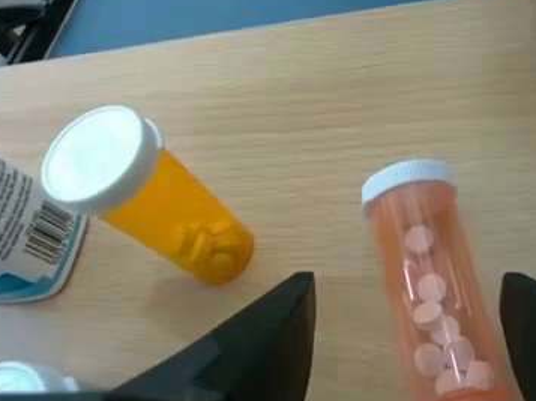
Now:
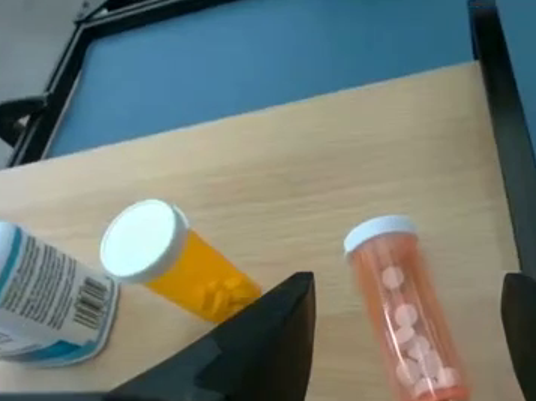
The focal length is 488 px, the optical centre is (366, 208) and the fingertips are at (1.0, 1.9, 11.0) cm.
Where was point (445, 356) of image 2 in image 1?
[477, 345]
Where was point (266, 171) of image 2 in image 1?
[277, 97]
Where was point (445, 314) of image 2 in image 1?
[482, 290]
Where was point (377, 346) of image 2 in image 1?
[394, 322]
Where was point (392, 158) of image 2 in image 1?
[436, 91]
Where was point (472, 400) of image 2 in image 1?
out of view
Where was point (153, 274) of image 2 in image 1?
[111, 201]
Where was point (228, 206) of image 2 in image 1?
[227, 134]
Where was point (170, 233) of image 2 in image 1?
[134, 151]
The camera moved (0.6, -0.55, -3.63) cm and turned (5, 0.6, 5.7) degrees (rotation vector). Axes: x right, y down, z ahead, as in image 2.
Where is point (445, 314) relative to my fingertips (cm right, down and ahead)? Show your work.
In image 1: (482, 290)
Lens distortion: small
With the camera's turn undone = (482, 290) rotated by (-5, -0.6, -5.7) degrees = (488, 322)
Disparity in x = 488 - 445 = 43 px
Pixels from centre = 488 - 366 = 122 px
Depth = (focal length × move right - pixels from centre × move ahead) / disparity = (488 × 0.6 - 122 × (-3.63)) / 43 = (292.8 - (-442.86)) / 43 = 735.66 / 43 = 17.1 cm
Right of the camera = (x - centre x) × depth / focal length = (445 - 366) × 17.1 / 488 = 2.8 cm
Down from the camera = (y - centre y) × depth / focal length = (314 - 208) × 17.1 / 488 = 3.7 cm
From the fingertips = (right, down, depth) - fingertips = (2.8, 3.7, 17.1) - (1.0, 1.9, 11.0) = (1.8, 1.8, 6.1) cm
Between the fingers? no
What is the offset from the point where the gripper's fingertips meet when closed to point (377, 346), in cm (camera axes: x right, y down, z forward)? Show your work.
In image 1: (394, 322)
Lens distortion: small
With the camera's turn undone = (394, 322) rotated by (-5, -0.6, -5.7) degrees = (403, 365)
Disparity in x = 403 - 377 = 26 px
Pixels from centre = 403 - 366 = 37 px
Depth = (focal length × move right - pixels from centre × move ahead) / disparity = (488 × 0.6 - 37 × (-3.63)) / 26 = (292.8 - (-134.31)) / 26 = 427.11 / 26 = 16.4 cm
Right of the camera = (x - centre x) × depth / focal length = (377 - 366) × 16.4 / 488 = 0.4 cm
Down from the camera = (y - centre y) × depth / focal length = (346 - 208) × 16.4 / 488 = 4.6 cm
From the fingertips = (right, down, depth) - fingertips = (0.4, 4.6, 16.4) - (1.0, 1.9, 11.0) = (-0.6, 2.7, 5.4) cm
Between the fingers? no
